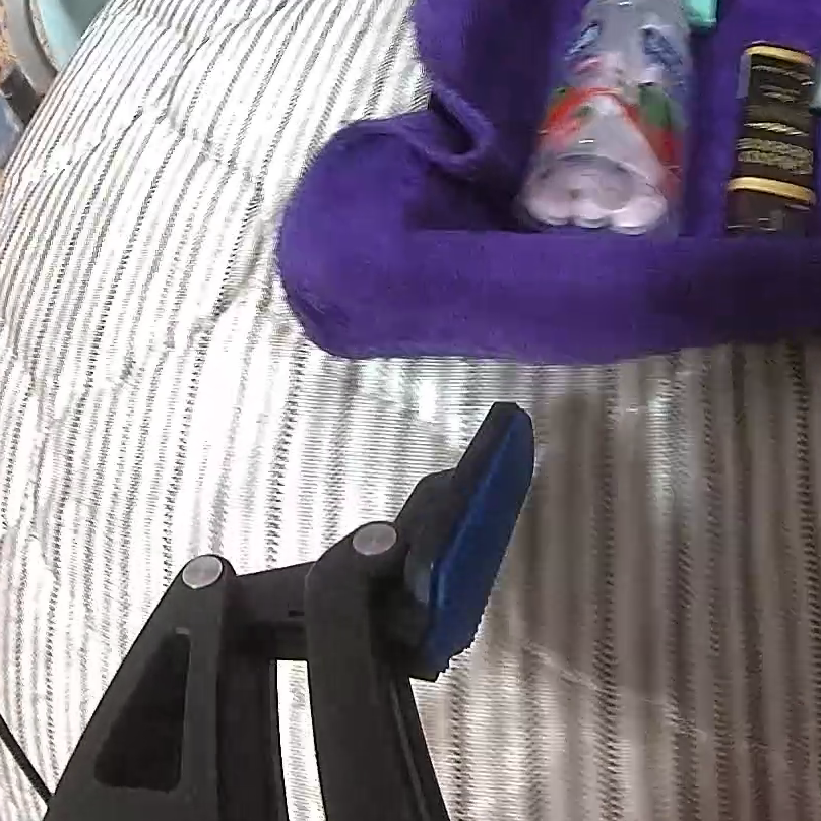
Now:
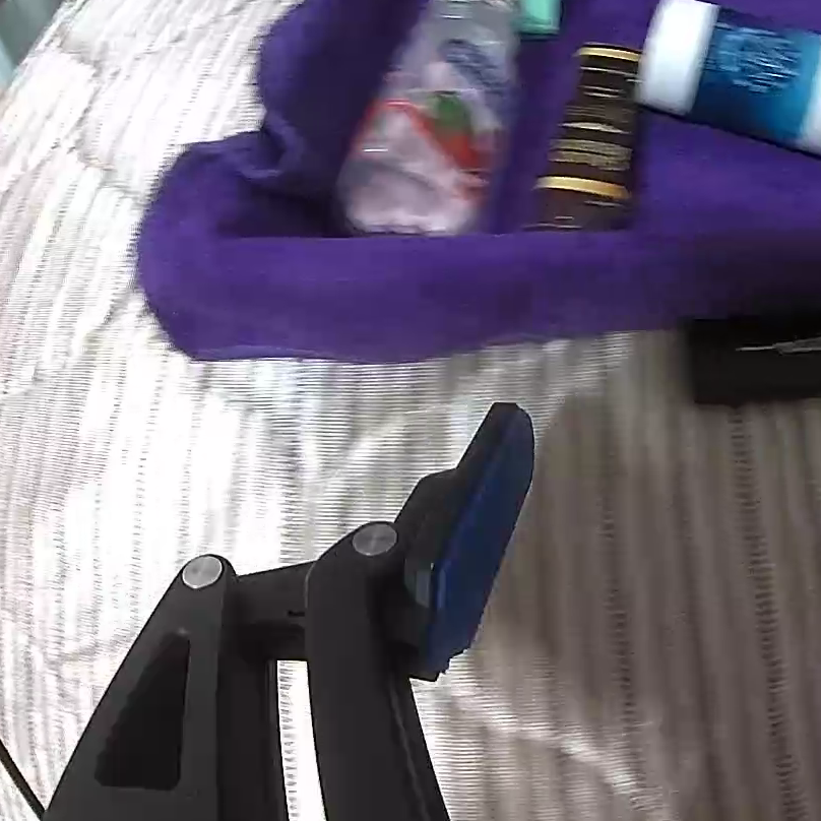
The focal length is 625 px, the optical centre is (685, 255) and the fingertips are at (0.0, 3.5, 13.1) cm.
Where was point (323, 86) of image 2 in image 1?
[491, 67]
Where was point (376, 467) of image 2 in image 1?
[566, 474]
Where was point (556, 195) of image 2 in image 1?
[753, 197]
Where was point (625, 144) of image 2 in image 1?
[808, 148]
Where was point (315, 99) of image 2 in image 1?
[487, 80]
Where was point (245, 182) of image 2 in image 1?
[429, 166]
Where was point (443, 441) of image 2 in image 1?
[639, 445]
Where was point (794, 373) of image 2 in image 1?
out of view
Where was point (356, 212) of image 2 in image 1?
[538, 204]
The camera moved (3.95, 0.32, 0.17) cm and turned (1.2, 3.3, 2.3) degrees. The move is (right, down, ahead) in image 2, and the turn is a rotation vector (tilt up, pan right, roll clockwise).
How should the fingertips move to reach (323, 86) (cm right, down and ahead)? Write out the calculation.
Match in image 1: (491, 67)
Lens distortion: too large to triangulate
Depth by eye ≈ 14.6 cm
Right of the camera ≈ -9.9 cm
Down from the camera ≈ -4.6 cm
From the fingertips = (right, down, depth) - fingertips = (-9.9, -4.6, 14.6) - (0.0, 3.5, 13.1) = (-9.9, -8.1, 1.5) cm
Between the fingers? no
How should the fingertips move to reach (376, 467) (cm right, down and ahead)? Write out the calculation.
Match in image 1: (566, 474)
Lens distortion: too large to triangulate
Depth by eye ≈ 12.5 cm
Right of the camera ≈ -7.1 cm
Down from the camera ≈ 4.9 cm
From the fingertips = (right, down, depth) - fingertips = (-7.1, 4.9, 12.5) - (0.0, 3.5, 13.1) = (-7.1, 1.4, -0.6) cm
Between the fingers? no
